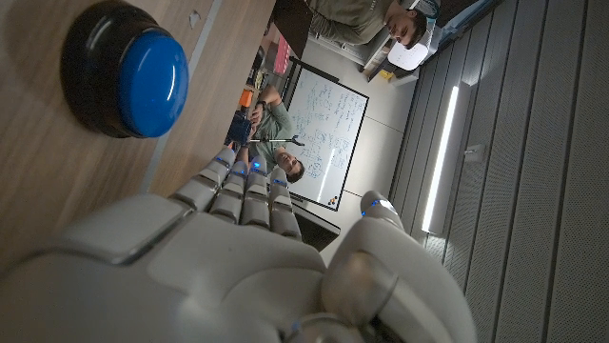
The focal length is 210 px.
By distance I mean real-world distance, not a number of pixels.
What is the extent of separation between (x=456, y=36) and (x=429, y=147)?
44.01 inches

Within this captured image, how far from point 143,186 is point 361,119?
1987 millimetres

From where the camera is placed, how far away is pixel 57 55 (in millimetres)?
110

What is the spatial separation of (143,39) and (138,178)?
0.130 metres

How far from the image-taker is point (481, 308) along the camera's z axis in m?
1.259

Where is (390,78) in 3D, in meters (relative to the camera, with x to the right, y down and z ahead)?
(1.071, -1.074, 2.501)

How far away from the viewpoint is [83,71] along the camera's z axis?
4.67 inches

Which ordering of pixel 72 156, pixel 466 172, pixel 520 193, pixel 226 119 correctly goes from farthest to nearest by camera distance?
pixel 466 172 > pixel 520 193 > pixel 226 119 > pixel 72 156

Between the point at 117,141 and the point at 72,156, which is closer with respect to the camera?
the point at 72,156

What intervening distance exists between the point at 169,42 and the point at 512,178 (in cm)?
179.9

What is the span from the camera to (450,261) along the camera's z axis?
1.521m

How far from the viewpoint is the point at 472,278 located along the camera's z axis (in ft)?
4.446

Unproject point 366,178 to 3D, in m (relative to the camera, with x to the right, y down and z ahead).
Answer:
(0.738, 0.020, 2.339)

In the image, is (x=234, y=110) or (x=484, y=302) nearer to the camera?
(x=234, y=110)

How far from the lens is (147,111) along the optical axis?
0.482 feet

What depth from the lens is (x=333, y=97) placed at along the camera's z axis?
1924 millimetres

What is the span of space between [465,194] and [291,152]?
1.357 m

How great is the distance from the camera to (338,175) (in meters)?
1.936

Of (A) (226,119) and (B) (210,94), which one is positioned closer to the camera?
(B) (210,94)

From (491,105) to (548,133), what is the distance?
0.461 m

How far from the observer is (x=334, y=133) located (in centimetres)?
193.8

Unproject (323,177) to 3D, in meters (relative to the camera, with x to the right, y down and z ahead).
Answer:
(0.205, 0.008, 1.898)

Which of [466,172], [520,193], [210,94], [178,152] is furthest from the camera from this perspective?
[466,172]
